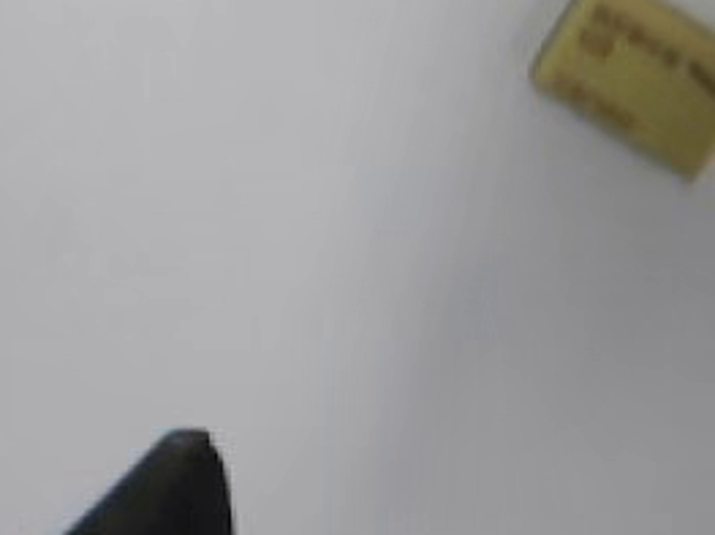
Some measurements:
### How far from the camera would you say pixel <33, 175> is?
232 mm

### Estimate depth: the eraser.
206 mm

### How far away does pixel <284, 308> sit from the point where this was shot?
239 mm

